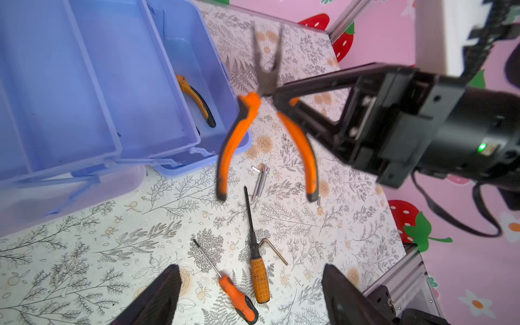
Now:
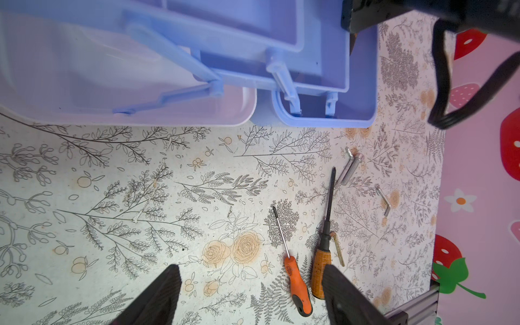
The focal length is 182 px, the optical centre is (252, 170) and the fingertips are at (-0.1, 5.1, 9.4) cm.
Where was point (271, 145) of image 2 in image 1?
[175, 192]
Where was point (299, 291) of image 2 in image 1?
[237, 303]
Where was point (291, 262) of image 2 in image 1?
[223, 280]
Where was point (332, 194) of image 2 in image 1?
[250, 207]
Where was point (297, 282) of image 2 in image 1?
[234, 296]
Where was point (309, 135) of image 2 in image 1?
[210, 171]
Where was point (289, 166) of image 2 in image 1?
[199, 201]
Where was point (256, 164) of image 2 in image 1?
[165, 212]
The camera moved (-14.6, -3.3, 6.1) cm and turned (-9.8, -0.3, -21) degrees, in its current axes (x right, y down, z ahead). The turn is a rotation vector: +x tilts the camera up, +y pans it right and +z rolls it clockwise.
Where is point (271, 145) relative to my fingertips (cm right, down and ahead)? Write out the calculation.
Match in image 1: (175, 192)
Lens distortion: small
Corrected for the turn = (175, 192) rotated by (9.8, 0.3, 21) degrees = (178, 132)
Shift in x = 178 − 271 = -93 px
Pixels from centre = 178 − 252 = -74 px
Depth = (focal length × move right − pixels from centre × move ahead) ÷ shift = (182 × (-14.6) − (-74) × 6.1) ÷ (-93) = (-2657.2 − (-451.4)) ÷ (-93) = -2205.8 ÷ (-93) = 23.7 cm
Right of the camera ≈ 2.5 cm
Down from the camera ≈ -3.1 cm
From the fingertips = (right, down, depth) − fingertips = (2.5, -3.1, 23.7) − (-0.1, 5.1, 9.4) = (2.6, -8.2, 14.3) cm
Would closing now pinch that exact spot? no
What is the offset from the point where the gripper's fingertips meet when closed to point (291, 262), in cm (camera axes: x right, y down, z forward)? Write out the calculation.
Match in image 1: (223, 280)
Lens distortion: small
Corrected for the turn = (223, 280) rotated by (9.8, 0.3, 21) degrees = (197, 226)
Shift in x = 197 − 291 = -94 px
Pixels from centre = 197 − 252 = -55 px
Depth = (focal length × move right − pixels from centre × move ahead) ÷ shift = (182 × (-14.6) − (-55) × 6.1) ÷ (-94) = (-2657.2 − (-335.5)) ÷ (-94) = -2321.7 ÷ (-94) = 24.7 cm
Right of the camera ≈ 5.4 cm
Down from the camera ≈ 11.7 cm
From the fingertips = (right, down, depth) − fingertips = (5.4, 11.7, 24.7) − (-0.1, 5.1, 9.4) = (5.5, 6.6, 15.3) cm
Would closing now pinch that exact spot? no
